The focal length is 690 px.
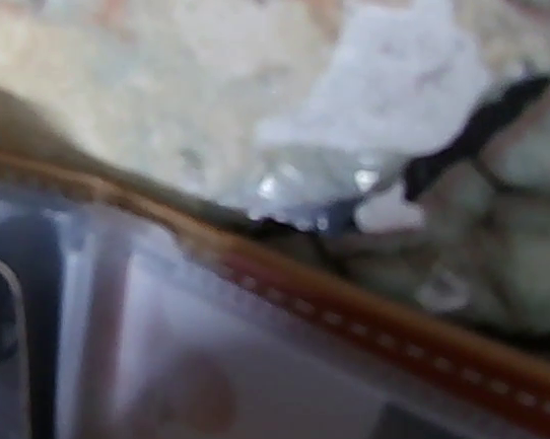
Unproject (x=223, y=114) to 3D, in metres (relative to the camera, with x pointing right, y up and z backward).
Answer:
(-0.005, 0.010, -0.066)

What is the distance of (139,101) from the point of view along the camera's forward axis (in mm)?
70

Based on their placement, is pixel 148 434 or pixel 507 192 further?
pixel 148 434

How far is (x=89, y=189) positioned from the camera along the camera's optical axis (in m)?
0.077

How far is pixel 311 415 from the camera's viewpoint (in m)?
0.070

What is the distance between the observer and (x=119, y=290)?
0.076m

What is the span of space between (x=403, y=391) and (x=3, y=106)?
0.058m

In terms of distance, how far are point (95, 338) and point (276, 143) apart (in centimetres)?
3.4

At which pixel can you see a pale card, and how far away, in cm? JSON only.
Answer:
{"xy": [229, 407], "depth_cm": 7.4}

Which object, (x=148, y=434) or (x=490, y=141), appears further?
(x=148, y=434)

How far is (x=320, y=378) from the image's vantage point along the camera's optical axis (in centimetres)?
6.8

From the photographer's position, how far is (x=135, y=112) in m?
0.071

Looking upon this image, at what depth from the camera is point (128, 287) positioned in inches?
2.96

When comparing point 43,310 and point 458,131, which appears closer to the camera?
point 458,131

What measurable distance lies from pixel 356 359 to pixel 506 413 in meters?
0.017

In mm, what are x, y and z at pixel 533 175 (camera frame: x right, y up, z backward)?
(23, 3, -56)

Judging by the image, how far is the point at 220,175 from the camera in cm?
6.9
